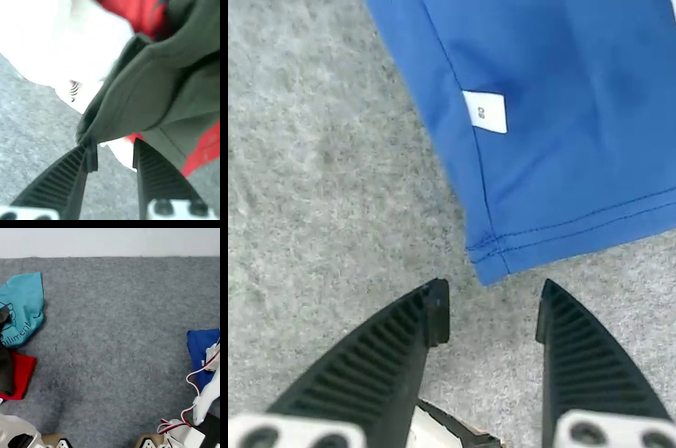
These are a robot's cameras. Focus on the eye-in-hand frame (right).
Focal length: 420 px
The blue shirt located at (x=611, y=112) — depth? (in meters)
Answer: 0.156 m.
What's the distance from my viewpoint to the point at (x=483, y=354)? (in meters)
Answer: 0.239 m.
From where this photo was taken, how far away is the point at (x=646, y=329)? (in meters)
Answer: 0.225 m.
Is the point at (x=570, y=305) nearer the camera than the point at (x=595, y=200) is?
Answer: Yes.
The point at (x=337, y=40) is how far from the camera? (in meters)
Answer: 0.177 m.
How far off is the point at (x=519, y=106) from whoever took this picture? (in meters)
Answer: 0.155 m.
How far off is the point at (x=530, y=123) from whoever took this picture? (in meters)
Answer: 0.158 m.
